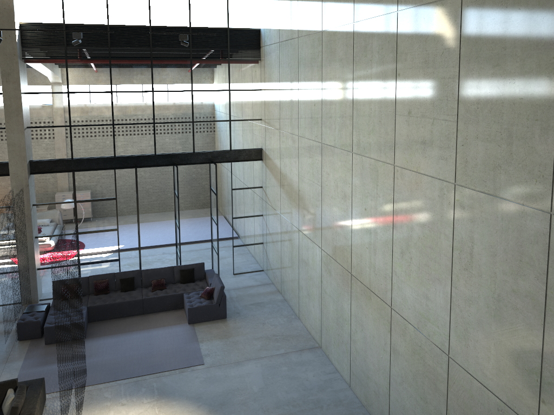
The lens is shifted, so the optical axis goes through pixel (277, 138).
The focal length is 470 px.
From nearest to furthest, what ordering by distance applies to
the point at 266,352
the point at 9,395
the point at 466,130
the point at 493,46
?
the point at 493,46 < the point at 466,130 < the point at 9,395 < the point at 266,352

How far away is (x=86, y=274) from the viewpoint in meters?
13.2

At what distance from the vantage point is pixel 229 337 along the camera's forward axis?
10.9 m

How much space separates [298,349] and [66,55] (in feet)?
30.3

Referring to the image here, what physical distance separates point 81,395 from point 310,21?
8394 mm

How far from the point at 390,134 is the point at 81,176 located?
902cm

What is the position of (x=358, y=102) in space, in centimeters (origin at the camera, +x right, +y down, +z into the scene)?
(142, -61, 822)

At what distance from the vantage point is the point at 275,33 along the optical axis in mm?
12555

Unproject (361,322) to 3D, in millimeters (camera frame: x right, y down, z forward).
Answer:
(1516, 3300, 8499)

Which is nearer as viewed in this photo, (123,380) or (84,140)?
(123,380)

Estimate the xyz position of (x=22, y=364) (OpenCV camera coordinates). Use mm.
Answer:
(-5310, 4735, 9924)

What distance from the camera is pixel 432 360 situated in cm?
652

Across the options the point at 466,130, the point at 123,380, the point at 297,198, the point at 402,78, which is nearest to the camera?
the point at 466,130

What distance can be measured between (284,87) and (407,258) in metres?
6.10

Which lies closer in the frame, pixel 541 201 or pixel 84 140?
pixel 541 201

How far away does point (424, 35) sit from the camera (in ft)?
20.8

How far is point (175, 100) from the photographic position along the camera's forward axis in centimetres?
1337

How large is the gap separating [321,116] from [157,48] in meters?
5.69

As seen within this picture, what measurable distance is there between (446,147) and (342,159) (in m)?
3.10

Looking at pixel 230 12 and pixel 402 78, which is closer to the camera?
pixel 402 78

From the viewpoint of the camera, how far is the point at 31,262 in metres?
12.5

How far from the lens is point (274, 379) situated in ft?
30.8

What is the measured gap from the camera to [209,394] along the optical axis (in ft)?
29.3
